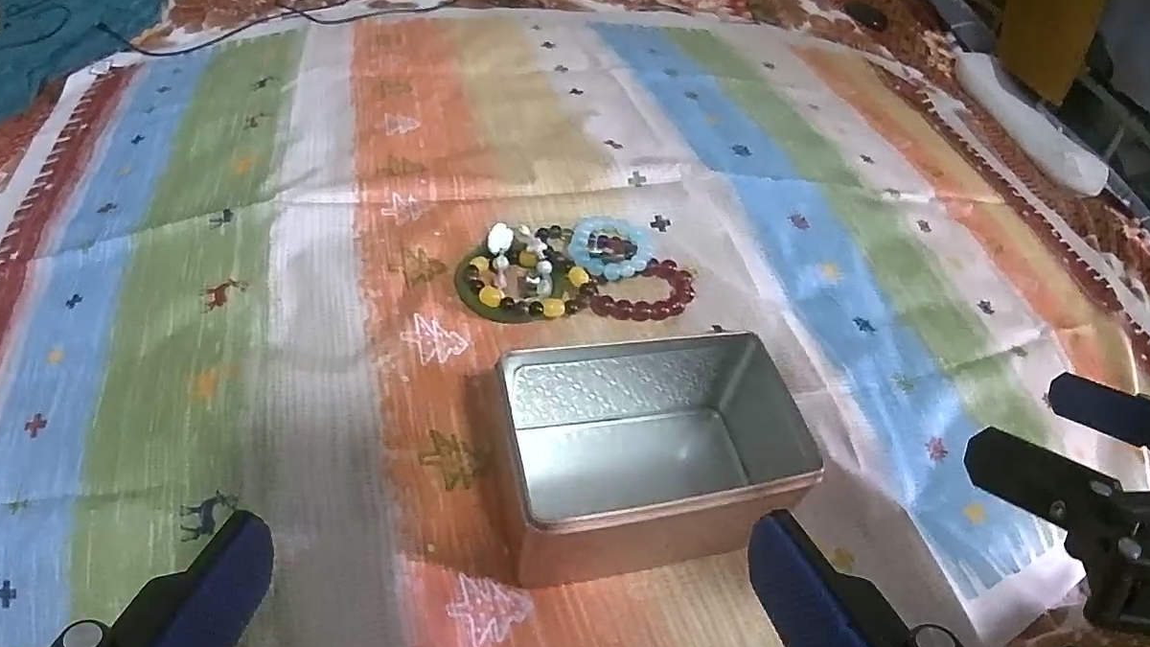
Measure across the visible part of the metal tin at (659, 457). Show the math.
Actual size ~ 11.1 cm
Edge pixels: (645, 343), (672, 563)
Apparent size = sqrt((672 - 645)**2 + (563 - 343)**2) = 222 px
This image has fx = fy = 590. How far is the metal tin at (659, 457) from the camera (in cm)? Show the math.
Depth = focal length * actual size / apparent size = 590 * 11.1 / 222 = 29.5 cm
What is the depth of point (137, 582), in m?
0.240
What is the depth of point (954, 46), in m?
0.856
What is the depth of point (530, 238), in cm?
40.7
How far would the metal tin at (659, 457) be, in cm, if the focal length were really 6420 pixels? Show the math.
Depth = focal length * actual size / apparent size = 6420 * 11.1 / 222 = 321.0 cm
